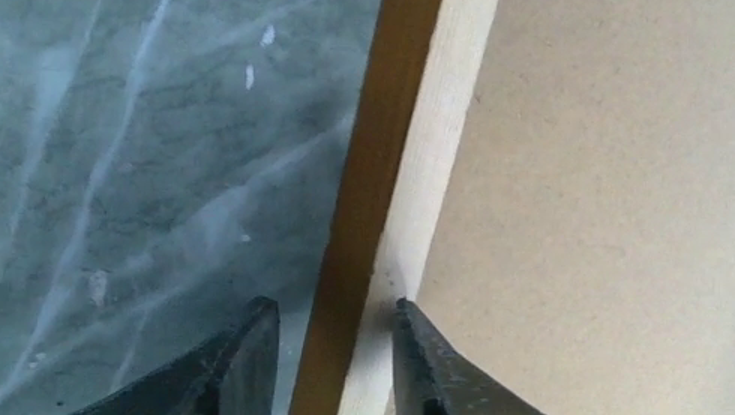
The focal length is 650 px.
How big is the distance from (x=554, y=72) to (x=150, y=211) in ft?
0.346

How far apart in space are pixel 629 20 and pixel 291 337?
123mm

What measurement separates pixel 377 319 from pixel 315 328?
0.016 meters

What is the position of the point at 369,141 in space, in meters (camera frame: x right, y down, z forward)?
(0.001, -0.015, 0.148)

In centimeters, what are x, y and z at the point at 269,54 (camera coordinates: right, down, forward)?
(-2.0, -3.1, 13.3)

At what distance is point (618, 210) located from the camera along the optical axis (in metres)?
0.206

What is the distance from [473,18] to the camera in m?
0.143

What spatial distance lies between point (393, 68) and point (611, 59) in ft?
0.232

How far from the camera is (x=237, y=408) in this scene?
0.087 m

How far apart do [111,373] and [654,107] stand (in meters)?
0.167

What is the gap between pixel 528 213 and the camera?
0.183 meters

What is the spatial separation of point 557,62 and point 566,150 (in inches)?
1.05

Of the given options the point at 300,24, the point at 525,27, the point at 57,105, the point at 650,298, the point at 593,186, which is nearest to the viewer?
the point at 57,105

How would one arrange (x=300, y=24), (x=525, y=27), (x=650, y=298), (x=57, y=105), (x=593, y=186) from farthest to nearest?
(x=650, y=298), (x=593, y=186), (x=525, y=27), (x=300, y=24), (x=57, y=105)

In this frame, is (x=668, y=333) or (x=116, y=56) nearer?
(x=116, y=56)

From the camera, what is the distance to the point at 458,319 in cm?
18.4

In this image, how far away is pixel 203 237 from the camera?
138 millimetres

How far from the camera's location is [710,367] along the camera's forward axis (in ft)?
0.952

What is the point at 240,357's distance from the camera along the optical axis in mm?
103

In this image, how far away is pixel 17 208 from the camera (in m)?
0.116

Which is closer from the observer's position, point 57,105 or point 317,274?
point 57,105

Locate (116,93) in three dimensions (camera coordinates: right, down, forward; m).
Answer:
(-0.046, -0.021, 0.119)

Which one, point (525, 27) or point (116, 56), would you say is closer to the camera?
point (116, 56)
